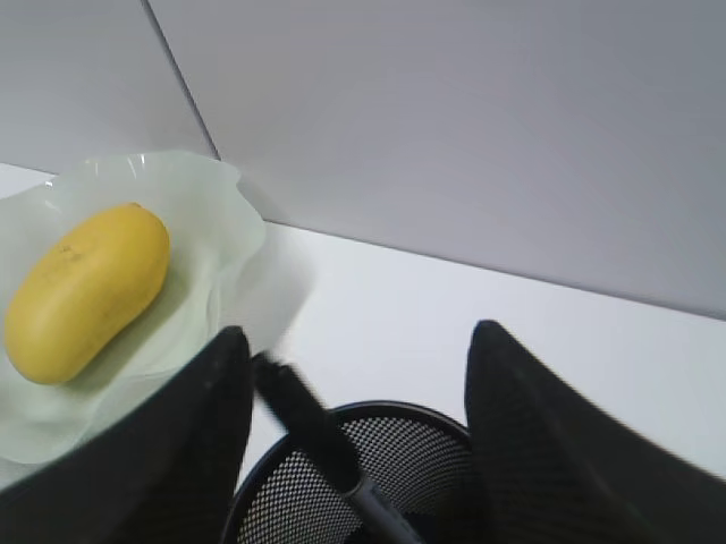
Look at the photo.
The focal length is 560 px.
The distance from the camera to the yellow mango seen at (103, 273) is 12 inches.
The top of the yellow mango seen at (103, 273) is 2 inches above the work surface.
